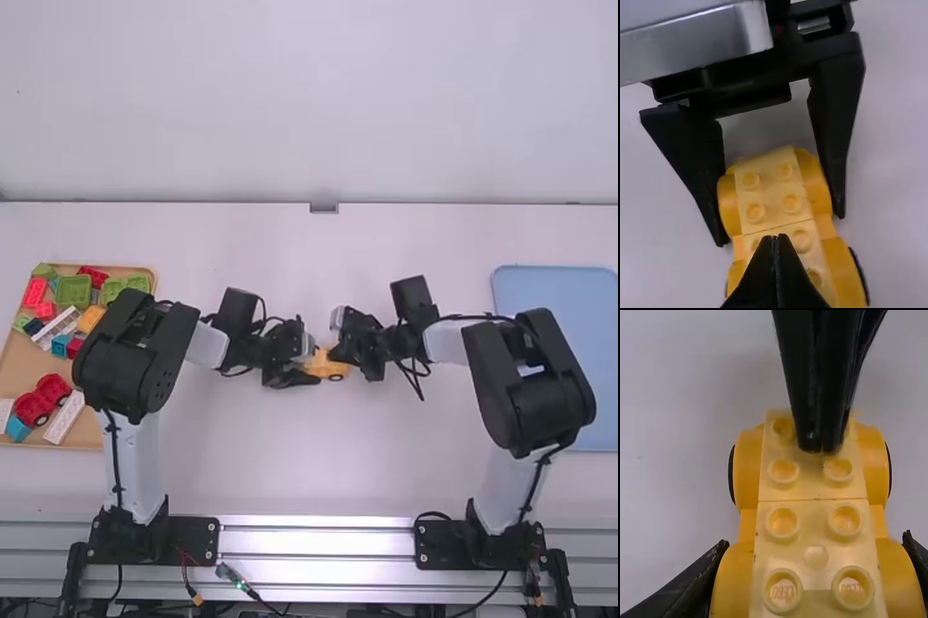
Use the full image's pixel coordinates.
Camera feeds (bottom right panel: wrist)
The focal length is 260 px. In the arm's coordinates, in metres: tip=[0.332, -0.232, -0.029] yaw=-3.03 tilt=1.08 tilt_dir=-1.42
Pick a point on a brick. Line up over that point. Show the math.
Brick: at (811, 484)
Going straight down, the gripper lands at: (808, 555)
Error right in the image ≈ 0.003 m
Error up in the image ≈ 0.013 m
Image right, in the arm's axes = (cos(yaw), sin(yaw)) = (cos(-3.03), sin(-3.03)) = (-0.994, -0.111)
Image up, in the arm's axes = (-sin(yaw), cos(yaw)) = (0.111, -0.994)
Move = error right × image right + error up × image up = 0.003 × (-0.994, -0.111) + 0.013 × (0.111, -0.994) = (-0.002, -0.013) m
New position = tip + move = (0.332, -0.232) + (-0.002, -0.013) = (0.330, -0.245) m
Length of the move = √((-0.002)² + (-0.013)²) = 0.013 m
Already lined up (within 0.02 m)? 0.013 < 0.02, so yes
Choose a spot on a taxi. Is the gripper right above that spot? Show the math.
Taxi: at (747, 466)
Going straight down, the gripper lands at: (808, 555)
Error right in the image ≈ -0.019 m
Error up in the image ≈ 0.024 m
Image right, in the arm's axes = (cos(yaw), sin(yaw)) = (cos(-3.03), sin(-3.03)) = (-0.994, -0.111)
Image up, in the arm's axes = (-sin(yaw), cos(yaw)) = (0.111, -0.994)
Move = error right × image right + error up × image up = -0.019 × (-0.994, -0.111) + 0.024 × (0.111, -0.994) = (0.022, -0.022) m
New position = tip + move = (0.332, -0.232) + (0.022, -0.022) = (0.354, -0.254) m
Length of the move = √(0.022² + (-0.022)²) = 0.031 m
Lined up (within 0.02 m)? 0.031 ≥ 0.02, so no
